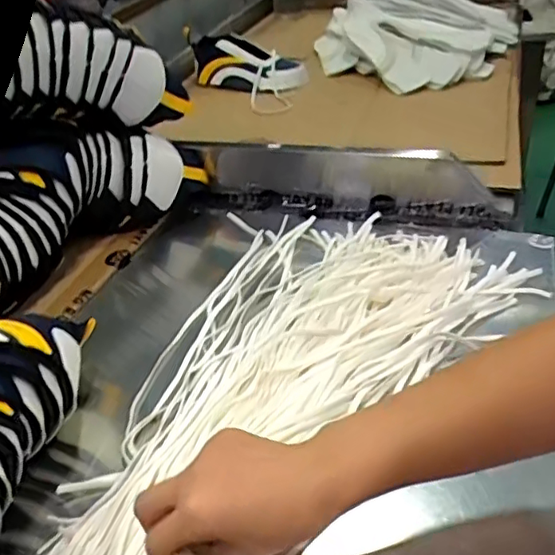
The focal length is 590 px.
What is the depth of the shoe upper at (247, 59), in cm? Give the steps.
Endpoints: (194, 56), (307, 72)
Physical size ≈ 22.6 cm
Size in the image = sqrt((307 - 194)^2 + (72 - 56)^2) = 114 px
Distance = focal length * physical size / size in the image = 590 * 22.6 / 114 = 117.0 cm
